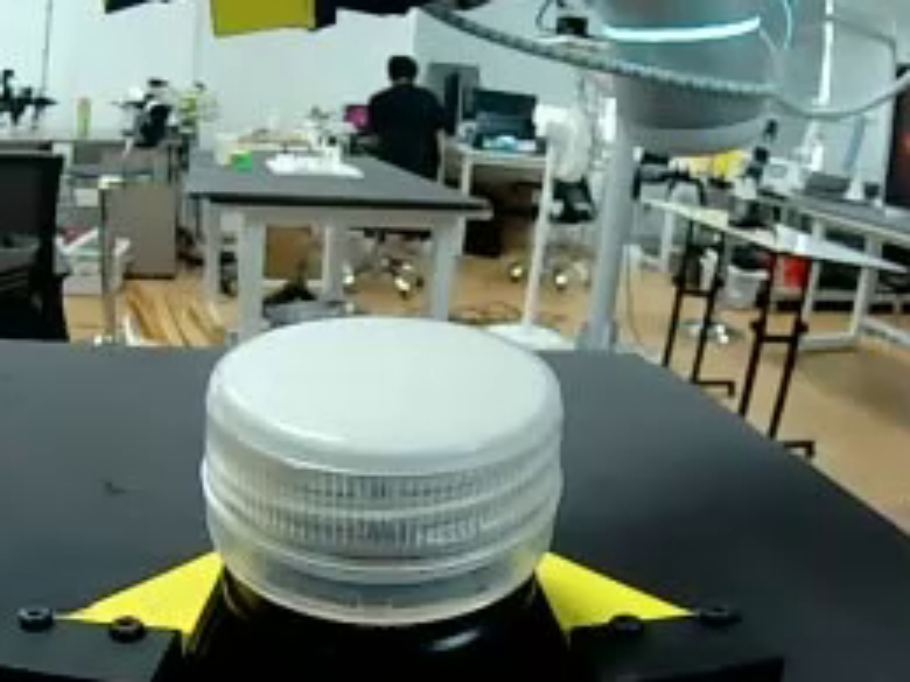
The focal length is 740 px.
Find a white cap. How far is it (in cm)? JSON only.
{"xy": [379, 452], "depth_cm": 7.0}
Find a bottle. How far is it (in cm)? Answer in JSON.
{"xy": [379, 673], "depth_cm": 7.6}
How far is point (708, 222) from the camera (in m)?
2.27
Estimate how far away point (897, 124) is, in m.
4.56
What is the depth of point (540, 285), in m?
3.80
